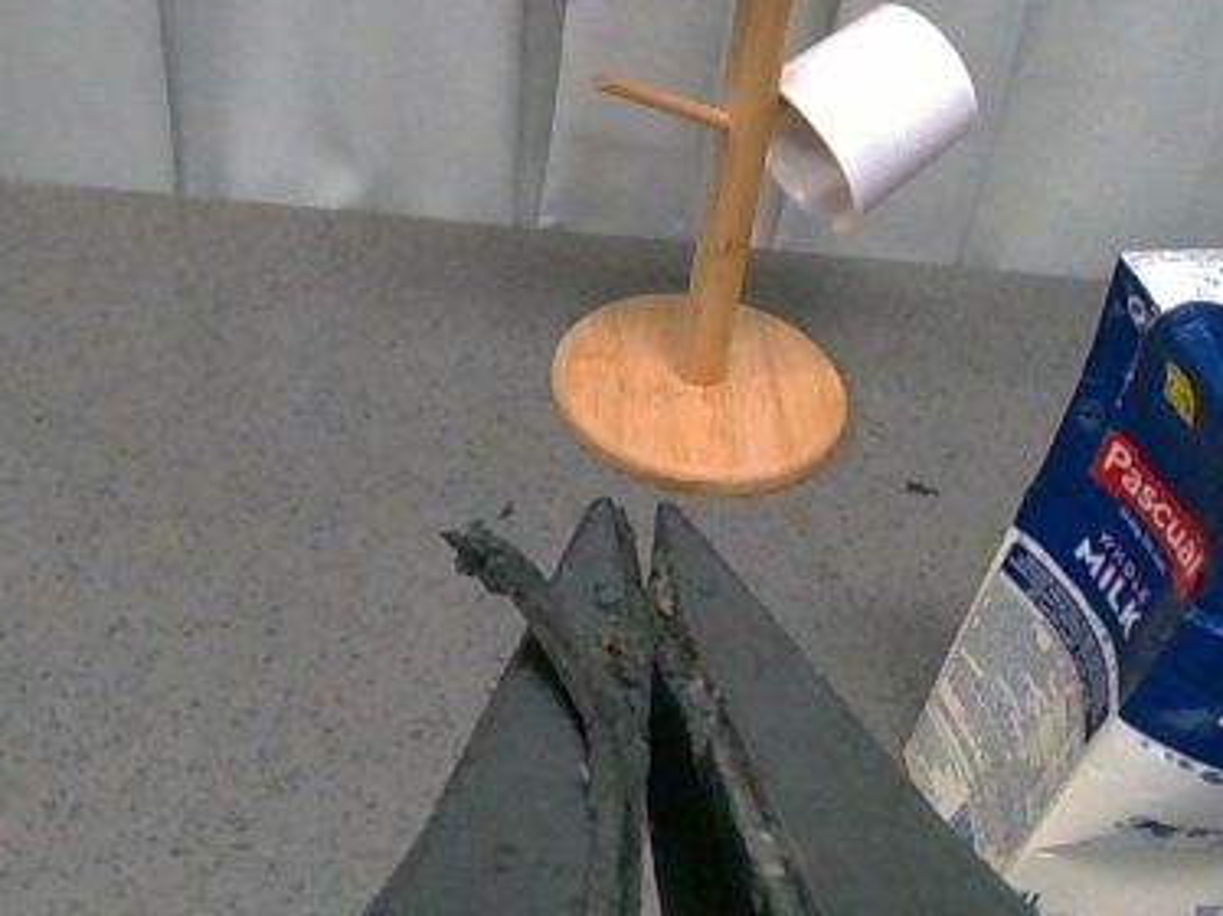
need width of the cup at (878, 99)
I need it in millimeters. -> roughly 63 mm
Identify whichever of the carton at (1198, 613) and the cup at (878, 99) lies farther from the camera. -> The cup lies farther out.
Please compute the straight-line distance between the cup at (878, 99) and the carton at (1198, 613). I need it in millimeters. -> I get 255 mm.
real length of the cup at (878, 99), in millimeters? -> Roughly 93 mm.
